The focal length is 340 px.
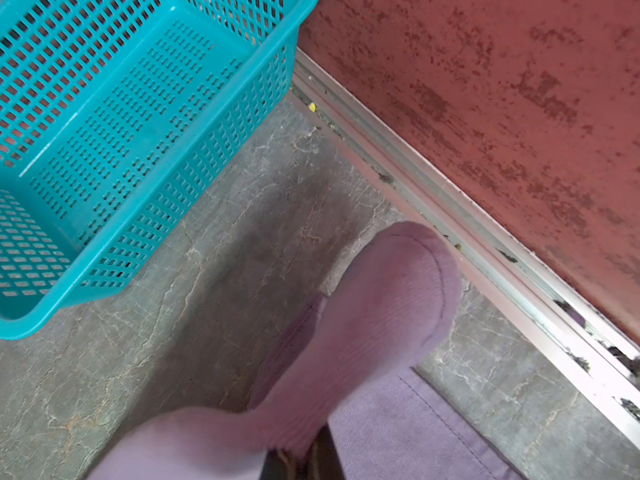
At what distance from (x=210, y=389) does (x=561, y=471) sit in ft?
0.909

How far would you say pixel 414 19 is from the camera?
0.266 meters

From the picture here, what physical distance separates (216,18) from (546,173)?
0.362m

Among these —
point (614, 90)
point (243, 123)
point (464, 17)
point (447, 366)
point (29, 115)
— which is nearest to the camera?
point (614, 90)

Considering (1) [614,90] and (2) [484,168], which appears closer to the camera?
(1) [614,90]

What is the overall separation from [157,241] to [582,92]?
33.4 cm

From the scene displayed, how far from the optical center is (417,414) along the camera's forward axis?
0.276 m

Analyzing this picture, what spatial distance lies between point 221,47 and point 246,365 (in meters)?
0.328

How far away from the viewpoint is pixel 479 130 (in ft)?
0.960

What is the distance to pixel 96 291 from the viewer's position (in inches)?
10.79

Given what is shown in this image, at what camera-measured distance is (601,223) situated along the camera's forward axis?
262mm

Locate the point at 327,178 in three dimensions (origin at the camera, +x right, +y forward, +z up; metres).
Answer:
(0.006, 0.336, 0.056)

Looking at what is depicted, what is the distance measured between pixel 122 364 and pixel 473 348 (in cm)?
31.2

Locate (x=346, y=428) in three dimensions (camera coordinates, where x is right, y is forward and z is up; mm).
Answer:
(20, 277, -144)

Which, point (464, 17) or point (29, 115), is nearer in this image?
point (464, 17)

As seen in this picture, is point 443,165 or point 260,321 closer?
point 260,321

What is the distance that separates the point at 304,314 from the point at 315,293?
0.065 ft

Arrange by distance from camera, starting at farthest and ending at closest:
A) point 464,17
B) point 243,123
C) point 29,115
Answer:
1. point 29,115
2. point 243,123
3. point 464,17

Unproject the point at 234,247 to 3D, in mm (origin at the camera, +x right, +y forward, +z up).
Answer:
(-85, 326, -7)

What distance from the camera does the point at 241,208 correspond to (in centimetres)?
33.6

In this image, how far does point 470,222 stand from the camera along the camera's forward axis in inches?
13.87

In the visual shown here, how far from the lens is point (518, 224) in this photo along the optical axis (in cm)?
33.9

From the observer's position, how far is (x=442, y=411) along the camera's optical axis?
276mm
